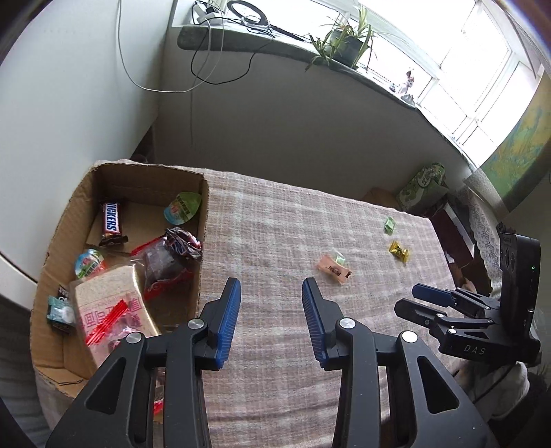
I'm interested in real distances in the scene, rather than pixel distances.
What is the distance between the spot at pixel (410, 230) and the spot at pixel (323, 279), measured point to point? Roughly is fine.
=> 31 cm
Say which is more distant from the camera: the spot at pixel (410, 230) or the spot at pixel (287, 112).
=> The spot at pixel (287, 112)
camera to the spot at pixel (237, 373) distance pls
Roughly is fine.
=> 18 cm
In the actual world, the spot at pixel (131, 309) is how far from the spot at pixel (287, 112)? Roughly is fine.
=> 66 cm
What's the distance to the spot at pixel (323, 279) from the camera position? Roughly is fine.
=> 29 cm
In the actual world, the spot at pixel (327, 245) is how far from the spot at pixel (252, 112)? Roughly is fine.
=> 50 cm
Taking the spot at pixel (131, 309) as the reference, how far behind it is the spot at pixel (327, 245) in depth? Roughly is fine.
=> 17 cm
